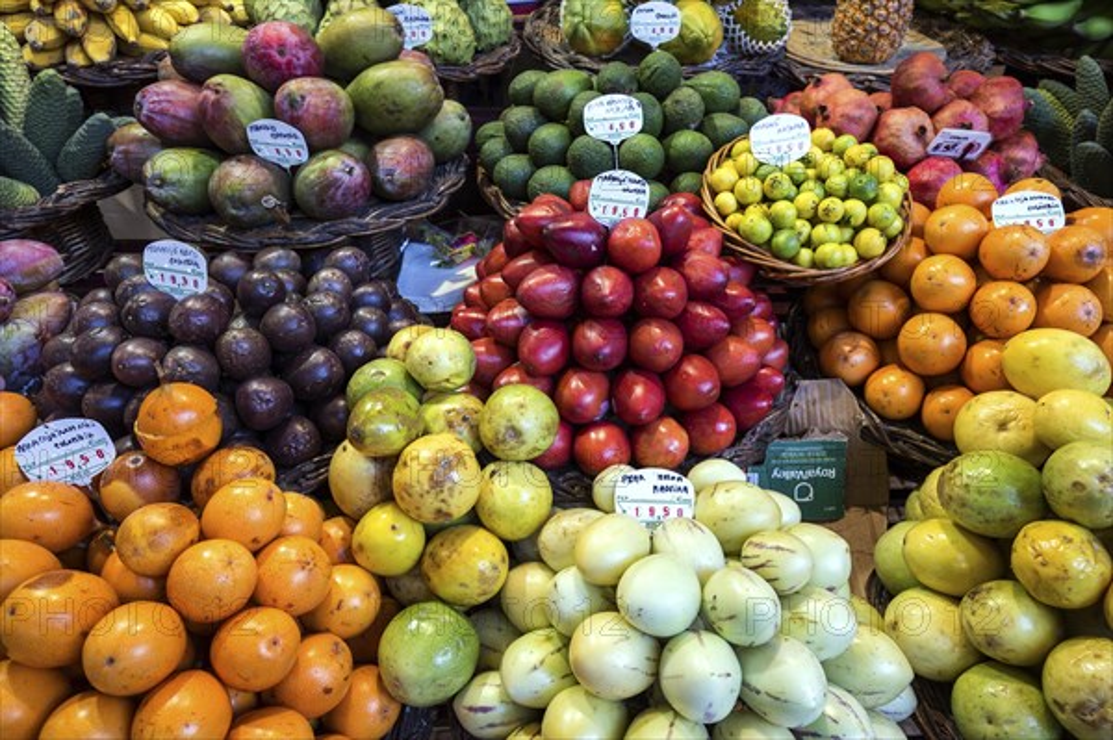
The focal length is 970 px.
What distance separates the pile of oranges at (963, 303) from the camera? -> about 1042 millimeters
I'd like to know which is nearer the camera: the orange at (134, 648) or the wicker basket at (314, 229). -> the orange
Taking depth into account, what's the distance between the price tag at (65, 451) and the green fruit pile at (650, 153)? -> about 730 millimeters
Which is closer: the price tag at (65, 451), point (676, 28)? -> the price tag at (65, 451)
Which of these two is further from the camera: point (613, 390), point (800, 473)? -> point (800, 473)
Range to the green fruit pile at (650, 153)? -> about 1196 millimeters
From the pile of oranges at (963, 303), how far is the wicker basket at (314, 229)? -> about 738 millimeters
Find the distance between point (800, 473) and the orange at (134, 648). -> about 707 millimeters
